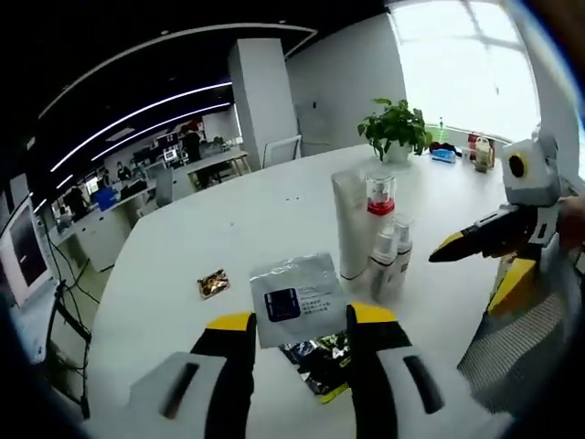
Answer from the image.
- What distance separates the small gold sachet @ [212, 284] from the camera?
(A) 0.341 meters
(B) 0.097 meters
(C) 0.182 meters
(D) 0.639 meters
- (A)
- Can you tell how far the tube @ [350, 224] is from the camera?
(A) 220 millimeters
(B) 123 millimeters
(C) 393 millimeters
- (A)
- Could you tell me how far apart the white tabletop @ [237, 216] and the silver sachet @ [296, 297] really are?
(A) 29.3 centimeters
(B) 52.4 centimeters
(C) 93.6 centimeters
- (B)
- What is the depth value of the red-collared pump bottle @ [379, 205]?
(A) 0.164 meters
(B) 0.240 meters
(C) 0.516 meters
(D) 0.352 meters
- (B)
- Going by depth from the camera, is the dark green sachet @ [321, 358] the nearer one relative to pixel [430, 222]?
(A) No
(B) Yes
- (B)
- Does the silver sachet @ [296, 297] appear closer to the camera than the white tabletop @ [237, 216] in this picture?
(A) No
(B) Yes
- (B)
